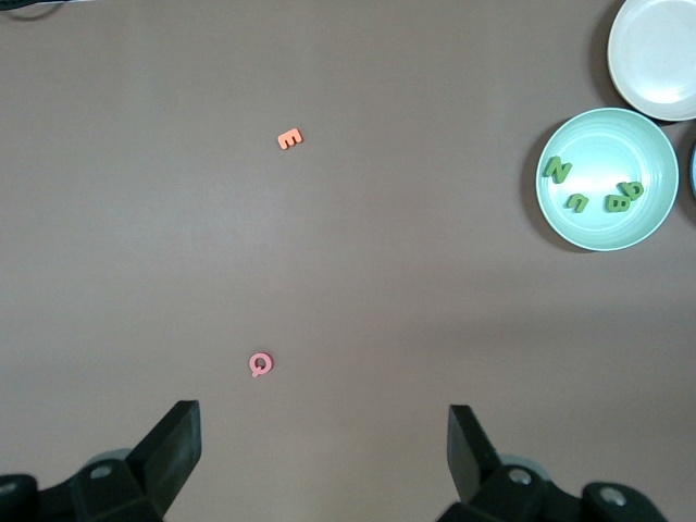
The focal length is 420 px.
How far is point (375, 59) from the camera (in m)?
0.604
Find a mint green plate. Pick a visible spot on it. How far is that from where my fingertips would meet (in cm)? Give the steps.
Where the fingertips would meet: pixel (325, 424), depth ≈ 16.4 cm
Mint green plate: pixel (612, 147), depth ≈ 60.2 cm
Forward = object depth − fingertip depth = 60.2 − 16.4 = 43.8 cm
Right of the fingertips ≈ 38.7 cm
Down from the fingertips ≈ -23.3 cm
Total distance = √(forward² + right² + down²) = √(43.8² + 38.7² + (-23.3)²) = 62.9 cm
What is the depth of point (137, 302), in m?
0.633
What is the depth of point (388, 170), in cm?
61.4
